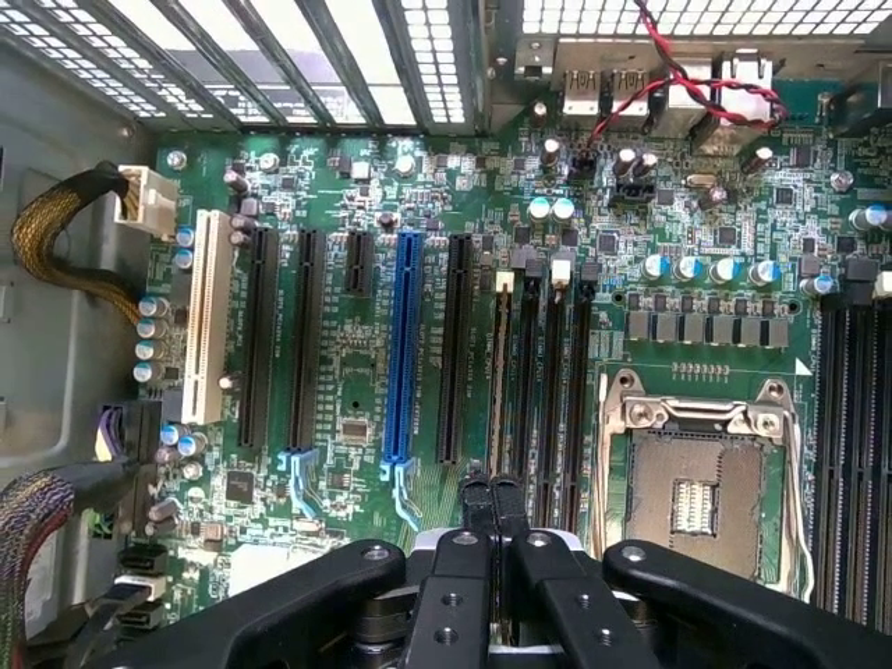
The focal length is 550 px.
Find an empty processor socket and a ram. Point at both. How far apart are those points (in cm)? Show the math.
Empty processor socket: at (697, 488), depth ≈ 21.0 cm
Ram: at (501, 378), depth ≈ 21.5 cm
Difference across the image ≈ 8.6 cm
Depth difference = 21.5 − 21.0 = 0.5 cm
Straight-line distance = √(difference across the image² + depth difference²) = √(8.6² + 0.5²) = 8.6 cm
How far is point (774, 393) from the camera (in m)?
0.211
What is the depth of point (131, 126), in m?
0.229
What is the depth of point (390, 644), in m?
0.098
